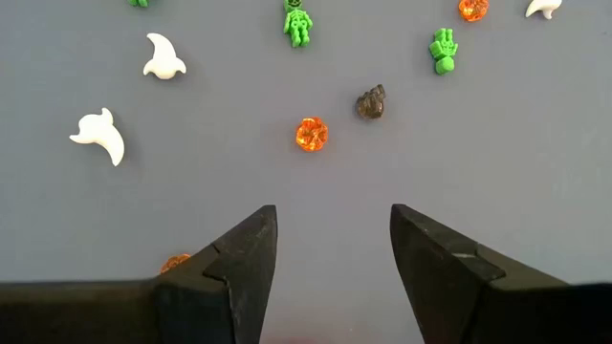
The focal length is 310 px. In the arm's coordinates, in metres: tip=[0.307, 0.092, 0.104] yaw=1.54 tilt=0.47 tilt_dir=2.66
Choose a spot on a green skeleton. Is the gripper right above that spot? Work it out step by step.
Green skeleton: pixel (298, 23)
Going straight down, the gripper lands at: (283, 207)
Error right in the picture ≈ 0.007 m
Error up in the picture ≈ 0.126 m
Picture right, in the arm's axes = (cos(yaw), sin(yaw)) = (cos(1.54), sin(1.54)) = (0.031, 1.000)
Picture up, in the arm's axes = (-sin(yaw), cos(yaw)) = (-1.000, 0.031)
Move = error right · picture right + error up · picture up = 0.007 · (0.031, 1.000) + 0.126 · (-1.000, 0.031) = (-0.126, 0.011) m
New position = tip + move = (0.307, 0.092) + (-0.126, 0.011) = (0.181, 0.103) m
Length of the move = √((-0.126)² + 0.011²) = 0.126 m
Lined up (within 0.02 m)? 0.126 ≥ 0.02, so no
